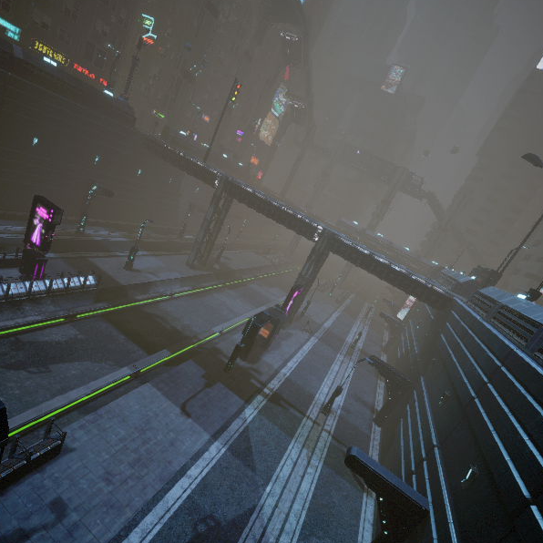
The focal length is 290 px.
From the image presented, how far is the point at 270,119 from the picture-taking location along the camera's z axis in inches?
2988

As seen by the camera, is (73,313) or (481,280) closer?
(73,313)

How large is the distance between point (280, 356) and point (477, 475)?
18.0m

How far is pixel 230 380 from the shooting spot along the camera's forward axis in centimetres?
2092

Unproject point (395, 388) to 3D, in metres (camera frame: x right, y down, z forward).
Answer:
(9.99, 9.41, 22.89)

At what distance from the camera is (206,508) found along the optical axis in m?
12.6

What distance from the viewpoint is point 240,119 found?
217ft

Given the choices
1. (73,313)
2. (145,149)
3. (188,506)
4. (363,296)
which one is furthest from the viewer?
(363,296)

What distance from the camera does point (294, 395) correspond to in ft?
74.1

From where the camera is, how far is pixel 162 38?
154 ft

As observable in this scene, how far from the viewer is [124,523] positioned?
431 inches

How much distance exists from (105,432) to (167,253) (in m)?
26.5

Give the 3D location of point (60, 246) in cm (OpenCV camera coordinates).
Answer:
(-1948, -227, 2757)

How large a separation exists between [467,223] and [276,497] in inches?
3188

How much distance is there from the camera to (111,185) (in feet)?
121

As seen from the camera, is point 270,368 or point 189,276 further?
point 189,276

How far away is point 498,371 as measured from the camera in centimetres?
1247

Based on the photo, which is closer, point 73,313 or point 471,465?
point 471,465

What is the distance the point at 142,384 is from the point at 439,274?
38.1 meters

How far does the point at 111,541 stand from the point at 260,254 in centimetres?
5182

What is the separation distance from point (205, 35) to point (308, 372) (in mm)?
47629

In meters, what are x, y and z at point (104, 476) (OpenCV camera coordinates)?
(-6.93, 8.52, 12.10)

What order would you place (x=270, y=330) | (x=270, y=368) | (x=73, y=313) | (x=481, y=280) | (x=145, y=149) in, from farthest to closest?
1. (x=145, y=149)
2. (x=481, y=280)
3. (x=270, y=330)
4. (x=270, y=368)
5. (x=73, y=313)
